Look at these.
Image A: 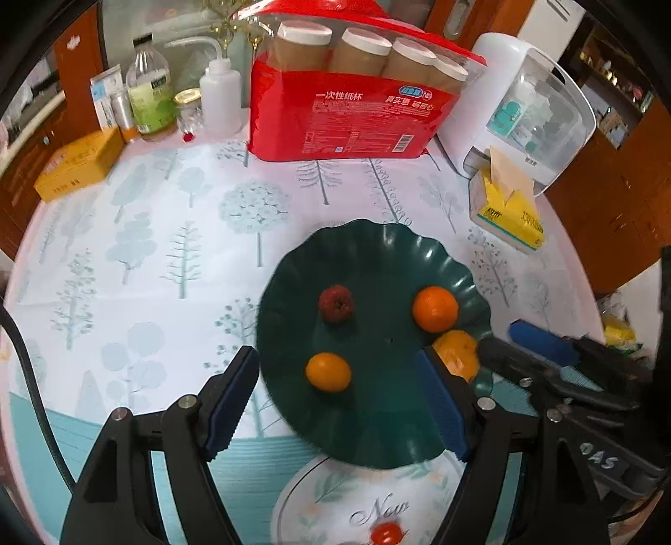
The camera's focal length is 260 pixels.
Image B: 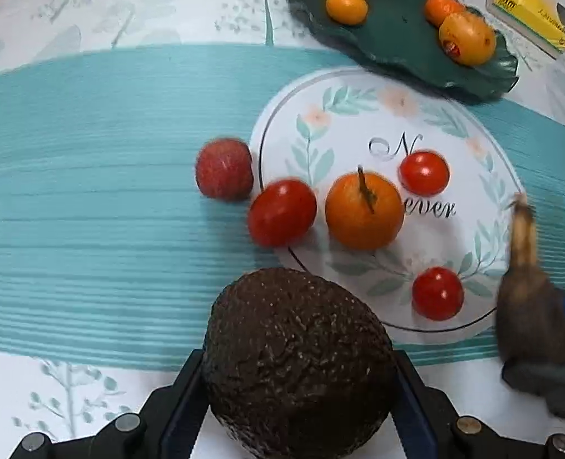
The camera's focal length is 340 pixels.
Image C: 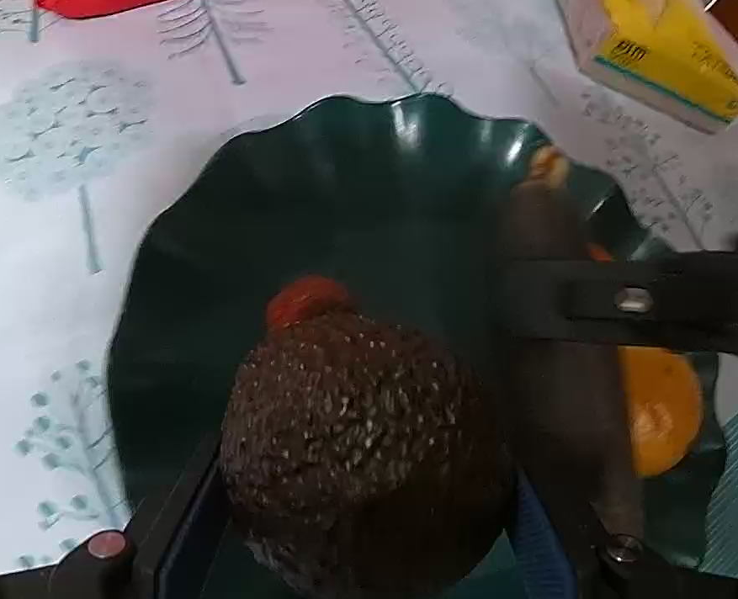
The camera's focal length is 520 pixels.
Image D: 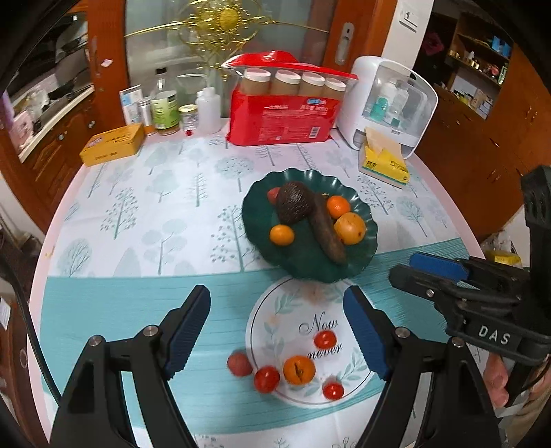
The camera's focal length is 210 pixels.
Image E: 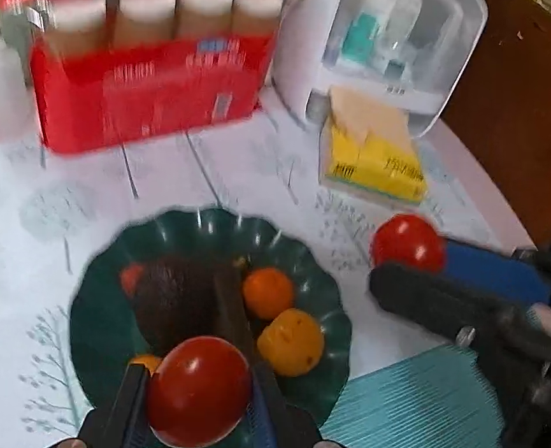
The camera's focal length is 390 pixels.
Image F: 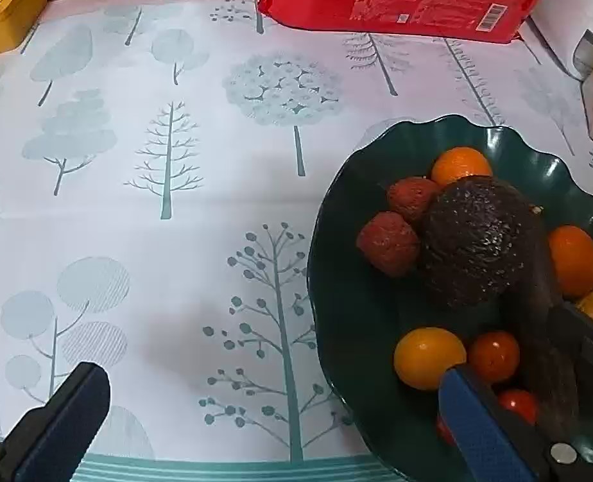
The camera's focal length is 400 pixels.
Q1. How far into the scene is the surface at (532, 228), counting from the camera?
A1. 17.2 centimetres

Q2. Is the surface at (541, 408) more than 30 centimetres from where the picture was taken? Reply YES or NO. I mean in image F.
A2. NO

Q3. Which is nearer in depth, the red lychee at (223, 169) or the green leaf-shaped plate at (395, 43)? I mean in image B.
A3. The red lychee

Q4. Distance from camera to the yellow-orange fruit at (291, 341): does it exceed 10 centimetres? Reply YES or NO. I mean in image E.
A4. YES

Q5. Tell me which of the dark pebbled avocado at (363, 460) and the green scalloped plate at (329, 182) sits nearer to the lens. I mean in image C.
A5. The dark pebbled avocado

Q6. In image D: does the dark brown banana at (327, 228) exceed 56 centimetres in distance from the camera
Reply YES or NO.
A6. NO

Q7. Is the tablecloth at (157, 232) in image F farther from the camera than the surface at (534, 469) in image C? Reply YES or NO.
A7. YES

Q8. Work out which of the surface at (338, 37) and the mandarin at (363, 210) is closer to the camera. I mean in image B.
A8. The mandarin at (363, 210)

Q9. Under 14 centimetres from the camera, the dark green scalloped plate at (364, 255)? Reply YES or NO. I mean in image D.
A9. NO

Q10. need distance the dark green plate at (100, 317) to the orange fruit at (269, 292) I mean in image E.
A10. 14.1 centimetres

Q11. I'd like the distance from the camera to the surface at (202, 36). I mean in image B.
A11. 23.4 centimetres

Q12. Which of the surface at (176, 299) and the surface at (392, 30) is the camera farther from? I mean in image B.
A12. The surface at (392, 30)

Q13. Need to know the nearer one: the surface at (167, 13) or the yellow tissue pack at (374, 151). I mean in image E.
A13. The surface at (167, 13)

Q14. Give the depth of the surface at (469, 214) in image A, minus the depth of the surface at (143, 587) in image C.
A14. 28.5 centimetres

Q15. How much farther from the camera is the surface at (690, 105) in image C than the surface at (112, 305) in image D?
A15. 6.9 centimetres

